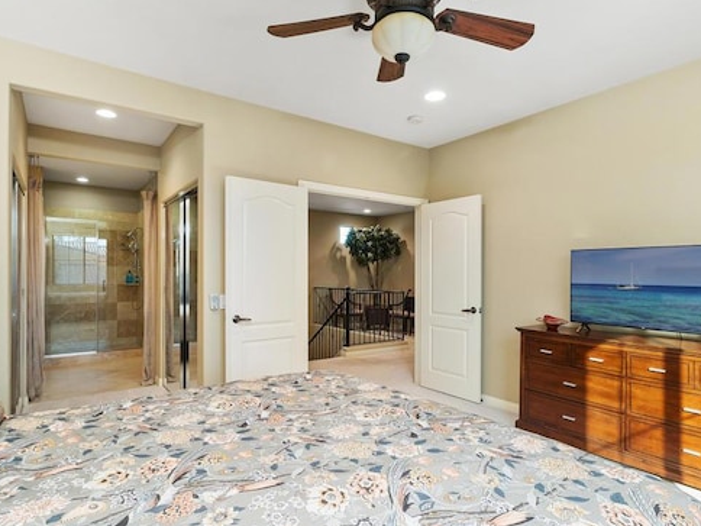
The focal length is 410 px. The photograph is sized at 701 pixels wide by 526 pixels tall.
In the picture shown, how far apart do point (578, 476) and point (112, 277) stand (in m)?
6.83

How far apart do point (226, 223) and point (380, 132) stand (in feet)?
6.45

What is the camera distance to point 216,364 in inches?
132

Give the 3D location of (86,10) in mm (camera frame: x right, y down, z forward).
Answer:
(-1492, -1418, 2313)

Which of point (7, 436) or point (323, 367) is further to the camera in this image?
point (323, 367)

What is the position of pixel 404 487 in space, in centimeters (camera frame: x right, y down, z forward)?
(15, 62, 114)

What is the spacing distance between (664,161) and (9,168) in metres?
4.47

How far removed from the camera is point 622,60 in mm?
2900

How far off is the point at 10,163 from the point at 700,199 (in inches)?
181

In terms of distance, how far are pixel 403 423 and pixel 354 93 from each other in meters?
2.67

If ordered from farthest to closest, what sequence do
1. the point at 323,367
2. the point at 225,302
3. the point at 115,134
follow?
the point at 323,367 > the point at 115,134 > the point at 225,302

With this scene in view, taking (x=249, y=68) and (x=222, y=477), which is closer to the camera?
(x=222, y=477)

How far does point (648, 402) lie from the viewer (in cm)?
276

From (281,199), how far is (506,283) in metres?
2.30

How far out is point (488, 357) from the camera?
422 cm

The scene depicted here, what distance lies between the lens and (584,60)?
9.47 feet

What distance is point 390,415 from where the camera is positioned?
1718mm

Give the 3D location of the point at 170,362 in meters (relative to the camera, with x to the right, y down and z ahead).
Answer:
(-2.00, 1.11, 4.50)

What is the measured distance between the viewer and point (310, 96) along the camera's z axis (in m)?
3.44

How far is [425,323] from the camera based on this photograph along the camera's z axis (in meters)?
4.70

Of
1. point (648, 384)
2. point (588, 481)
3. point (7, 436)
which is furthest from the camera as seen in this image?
point (648, 384)

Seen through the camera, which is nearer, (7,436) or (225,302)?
(7,436)

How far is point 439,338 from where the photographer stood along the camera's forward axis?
4551 millimetres
